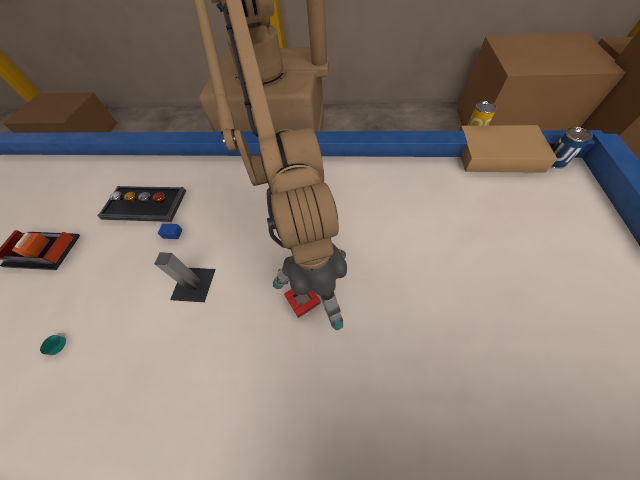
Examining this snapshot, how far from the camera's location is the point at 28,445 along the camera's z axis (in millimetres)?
481

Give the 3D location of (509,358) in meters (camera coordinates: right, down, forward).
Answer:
(0.363, 0.227, 0.505)

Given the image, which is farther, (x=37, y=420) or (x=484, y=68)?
(x=484, y=68)

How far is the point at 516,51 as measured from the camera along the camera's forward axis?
1.726m

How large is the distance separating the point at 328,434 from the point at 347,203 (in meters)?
0.526

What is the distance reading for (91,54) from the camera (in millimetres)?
2321

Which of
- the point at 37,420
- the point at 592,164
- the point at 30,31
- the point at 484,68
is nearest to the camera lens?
the point at 37,420

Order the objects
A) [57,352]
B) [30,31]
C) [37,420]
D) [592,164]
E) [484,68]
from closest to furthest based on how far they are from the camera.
[37,420] → [57,352] → [592,164] → [484,68] → [30,31]

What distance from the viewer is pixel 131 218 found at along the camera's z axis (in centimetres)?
74.9

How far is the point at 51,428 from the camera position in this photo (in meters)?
0.493

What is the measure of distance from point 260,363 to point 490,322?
478 millimetres

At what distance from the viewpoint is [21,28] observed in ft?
7.202

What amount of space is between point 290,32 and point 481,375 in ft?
8.188

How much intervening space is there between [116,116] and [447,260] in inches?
132.19

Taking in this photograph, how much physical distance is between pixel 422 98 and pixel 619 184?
81.96 inches

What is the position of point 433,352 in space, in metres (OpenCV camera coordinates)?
(0.224, 0.222, 0.519)

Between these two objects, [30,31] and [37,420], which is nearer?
[37,420]

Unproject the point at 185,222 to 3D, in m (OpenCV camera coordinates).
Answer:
(-0.378, -0.049, 0.740)

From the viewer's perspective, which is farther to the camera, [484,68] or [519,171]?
[484,68]

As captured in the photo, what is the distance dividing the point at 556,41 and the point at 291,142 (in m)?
2.466

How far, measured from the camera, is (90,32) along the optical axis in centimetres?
217.6

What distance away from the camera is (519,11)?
183.3 cm

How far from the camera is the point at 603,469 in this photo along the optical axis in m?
0.413
